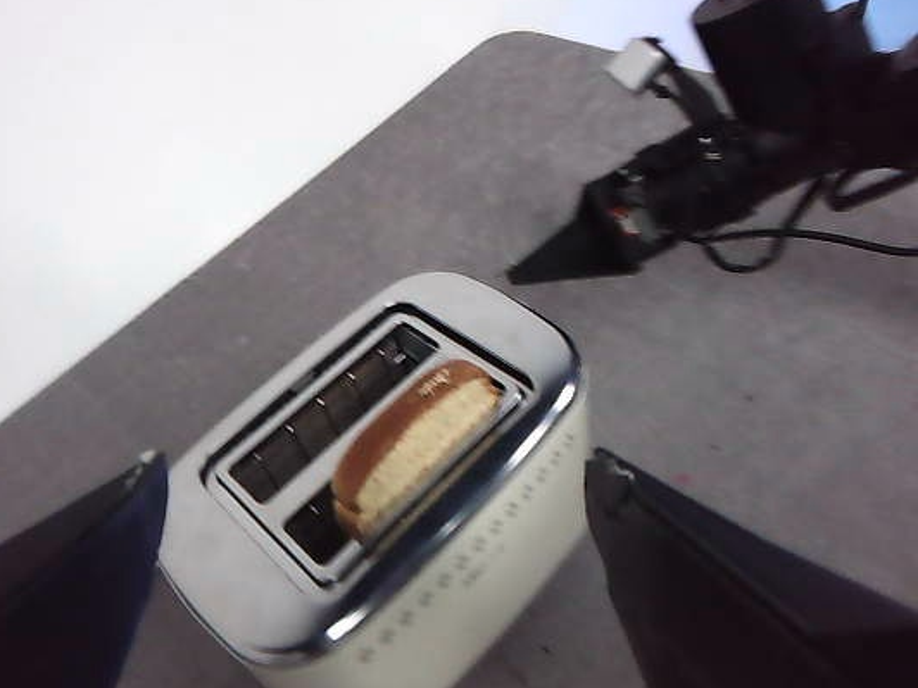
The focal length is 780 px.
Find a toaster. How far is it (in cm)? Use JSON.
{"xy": [359, 633], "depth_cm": 37.6}
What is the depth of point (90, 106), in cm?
70.0
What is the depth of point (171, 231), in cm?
82.0
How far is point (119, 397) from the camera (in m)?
0.754
